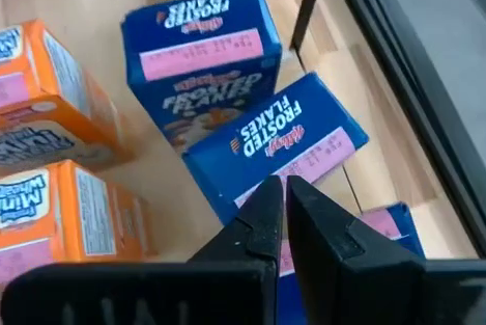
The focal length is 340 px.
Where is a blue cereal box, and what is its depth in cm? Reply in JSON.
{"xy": [201, 39], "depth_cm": 15.5}
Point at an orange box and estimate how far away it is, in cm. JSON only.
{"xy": [24, 113], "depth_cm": 15.4}
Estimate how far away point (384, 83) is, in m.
0.34
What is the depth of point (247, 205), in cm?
8.3
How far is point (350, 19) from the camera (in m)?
0.37
